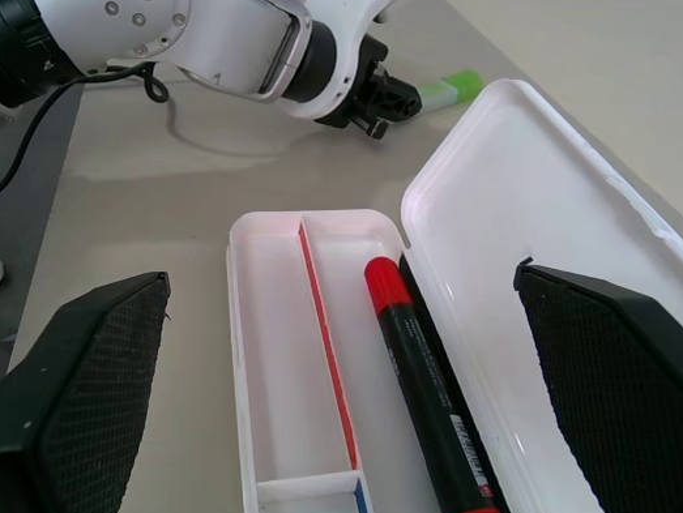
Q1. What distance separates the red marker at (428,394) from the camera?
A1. 7.9 inches.

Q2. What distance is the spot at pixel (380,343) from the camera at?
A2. 9.2 inches.

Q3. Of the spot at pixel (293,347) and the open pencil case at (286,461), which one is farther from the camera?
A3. The spot at pixel (293,347).

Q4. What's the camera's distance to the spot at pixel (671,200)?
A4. 14.0 inches.

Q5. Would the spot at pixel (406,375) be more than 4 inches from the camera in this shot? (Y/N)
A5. Y.

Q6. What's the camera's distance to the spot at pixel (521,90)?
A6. 8.4 inches.

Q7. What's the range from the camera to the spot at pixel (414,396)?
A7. 8.1 inches.

